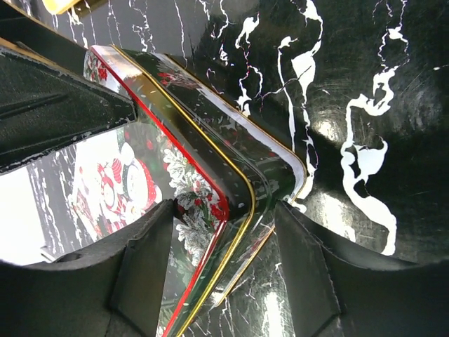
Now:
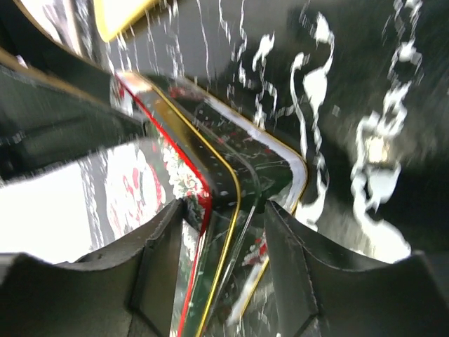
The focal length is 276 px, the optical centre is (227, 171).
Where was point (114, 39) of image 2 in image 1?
[63, 12]
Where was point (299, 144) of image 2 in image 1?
[286, 127]
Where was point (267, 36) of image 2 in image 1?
[251, 17]
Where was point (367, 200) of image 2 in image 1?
[355, 177]
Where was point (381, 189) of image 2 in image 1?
[369, 166]
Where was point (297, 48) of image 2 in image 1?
[283, 30]
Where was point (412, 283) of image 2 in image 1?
on the gripper
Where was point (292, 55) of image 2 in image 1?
[278, 37]
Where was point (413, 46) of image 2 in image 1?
[399, 32]
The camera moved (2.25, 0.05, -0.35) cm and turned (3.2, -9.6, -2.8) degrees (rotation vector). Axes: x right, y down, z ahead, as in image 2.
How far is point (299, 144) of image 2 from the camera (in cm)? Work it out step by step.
In image 1: (286, 127)
Lens distortion: small
With the camera's turn undone = (286, 127) rotated by (-3.2, 9.6, 2.8) degrees = (338, 145)
Parallax in x = 338 - 299 = 39 px
Pixels from centre = 338 - 227 = 111 px
Depth = (focal length * move right - pixels from centre * move ahead) / parallax = (276 * 2.25 - 111 * (-0.35)) / 39 = (621 - (-38.85)) / 39 = 659.85 / 39 = 16.9 cm
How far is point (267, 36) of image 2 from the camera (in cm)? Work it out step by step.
In image 1: (251, 17)
Lens distortion: small
With the camera's turn undone = (251, 17) rotated by (-3.2, 9.6, 2.8) degrees = (305, 35)
Parallax in x = 305 - 267 = 38 px
Pixels from centre = 305 - 227 = 78 px
Depth = (focal length * move right - pixels from centre * move ahead) / parallax = (276 * 2.25 - 78 * (-0.35)) / 38 = (621 - (-27.3)) / 38 = 648.3 / 38 = 17.1 cm
